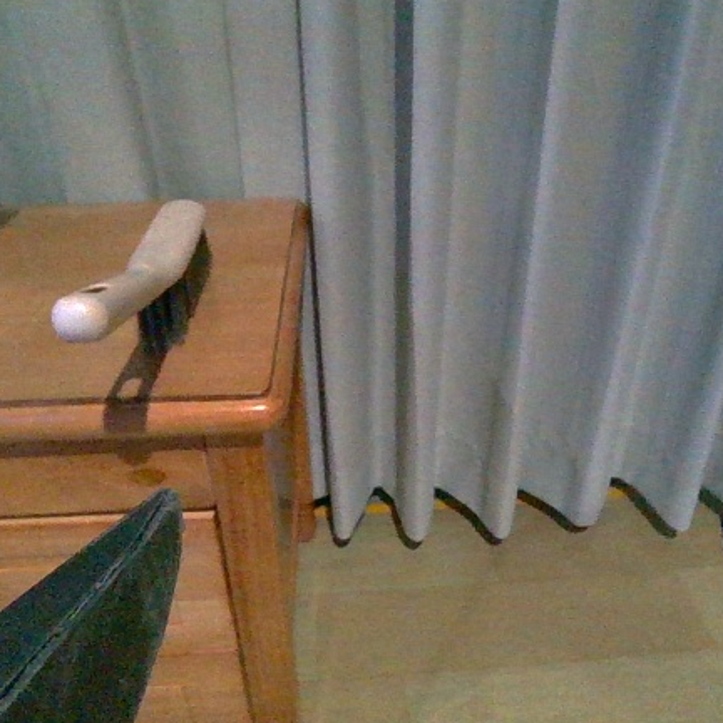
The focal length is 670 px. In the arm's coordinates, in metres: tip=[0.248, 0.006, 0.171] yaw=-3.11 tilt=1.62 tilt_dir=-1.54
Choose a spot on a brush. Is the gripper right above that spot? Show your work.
Brush: at (161, 283)
Where the gripper would land: below the picture
Offset right in the picture ~ -0.152 m
Offset up in the picture ~ 0.304 m
Picture right, in the arm's axes = (cos(yaw), sin(yaw)) = (cos(-3.11), sin(-3.11)) = (-1.000, -0.032)
Picture up, in the arm's axes = (-sin(yaw), cos(yaw)) = (0.032, -1.000)
Move = offset right * picture right + offset up * picture up = -0.152 * (-1.000, -0.032) + 0.304 * (0.032, -1.000) = (0.162, -0.299) m
Goal = tip + move = (0.248, 0.006) + (0.162, -0.299) = (0.410, -0.293) m
Distance to move = sqrt(0.162**2 + (-0.299)**2) = 0.340 m
Lined up (within 0.02 m)? 0.340 >= 0.02, so no
